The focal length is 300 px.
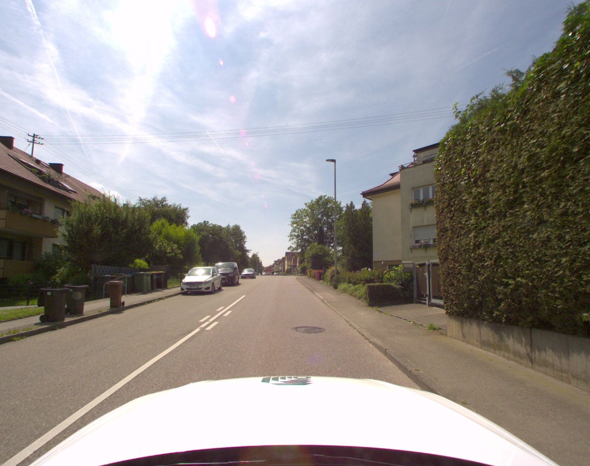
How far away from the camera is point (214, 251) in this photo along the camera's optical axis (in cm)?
5274

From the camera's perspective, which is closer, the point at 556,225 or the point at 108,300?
the point at 556,225

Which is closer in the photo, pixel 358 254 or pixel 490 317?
pixel 490 317

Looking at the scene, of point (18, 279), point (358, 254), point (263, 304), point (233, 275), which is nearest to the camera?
point (263, 304)

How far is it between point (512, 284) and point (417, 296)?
799 cm

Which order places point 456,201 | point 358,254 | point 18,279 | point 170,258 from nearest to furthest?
point 456,201 < point 18,279 < point 170,258 < point 358,254

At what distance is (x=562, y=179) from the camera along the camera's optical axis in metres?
3.30

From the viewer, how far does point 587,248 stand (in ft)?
9.87

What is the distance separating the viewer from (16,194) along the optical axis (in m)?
17.7

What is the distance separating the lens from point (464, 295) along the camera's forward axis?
515cm

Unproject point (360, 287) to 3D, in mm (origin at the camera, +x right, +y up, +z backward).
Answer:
(2882, -2426, -13301)

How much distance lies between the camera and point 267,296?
1492cm

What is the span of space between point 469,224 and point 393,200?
23009 mm

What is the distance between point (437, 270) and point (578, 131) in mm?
3273

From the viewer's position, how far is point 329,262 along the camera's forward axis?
3798cm

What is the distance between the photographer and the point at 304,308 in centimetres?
1052

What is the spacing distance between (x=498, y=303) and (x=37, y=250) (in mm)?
24724

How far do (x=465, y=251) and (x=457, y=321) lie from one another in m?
1.39

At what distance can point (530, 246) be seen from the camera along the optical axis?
3.71m

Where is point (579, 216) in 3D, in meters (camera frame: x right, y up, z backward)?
(2.79, 0.14, -3.12)

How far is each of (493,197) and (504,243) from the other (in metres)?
0.63

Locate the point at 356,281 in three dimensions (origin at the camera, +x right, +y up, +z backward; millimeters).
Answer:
(3046, -2456, -15103)

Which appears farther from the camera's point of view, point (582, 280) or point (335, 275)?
point (335, 275)
